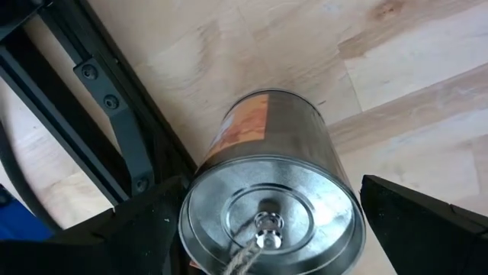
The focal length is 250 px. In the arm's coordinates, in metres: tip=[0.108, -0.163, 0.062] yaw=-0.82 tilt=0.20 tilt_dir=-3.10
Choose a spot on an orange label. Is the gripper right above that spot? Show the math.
Orange label: pixel (247, 121)
Going straight down, the gripper lands at: (268, 183)
Error right in the picture: about -0.013 m
Error up in the picture: about 0.019 m
Picture right, in the arm's axes = (cos(yaw), sin(yaw)) = (cos(-0.82), sin(-0.82)) = (0.682, -0.731)
Picture up, in the arm's axes = (-sin(yaw), cos(yaw)) = (0.731, 0.682)
Move = error right * picture right + error up * picture up = -0.013 * (0.682, -0.731) + 0.019 * (0.731, 0.682) = (0.005, 0.022) m
Target = tip + move = (0.108, -0.163) + (0.005, 0.022) = (0.113, -0.141) m
Distance to move = sqrt(0.005^2 + 0.022^2) = 0.023 m
Lined up (within 0.02 m)? 0.023 >= 0.02, so no
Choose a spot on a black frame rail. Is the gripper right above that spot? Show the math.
Black frame rail: pixel (114, 131)
Going straight down, the gripper lands at: (268, 183)
Error right in the picture: about -0.098 m
Error up in the picture: about 0.002 m
Picture right, in the arm's axes = (cos(yaw), sin(yaw)) = (cos(-0.82), sin(-0.82)) = (0.682, -0.731)
Picture up, in the arm's axes = (-sin(yaw), cos(yaw)) = (0.731, 0.682)
Move = error right * picture right + error up * picture up = -0.098 * (0.682, -0.731) + 0.002 * (0.731, 0.682) = (-0.065, 0.073) m
Target = tip + move = (0.108, -0.163) + (-0.065, 0.073) = (0.043, -0.090) m
Distance to move = sqrt((-0.065)^2 + 0.073^2) = 0.098 m
Lined up (within 0.02 m)? 0.098 >= 0.02, so no
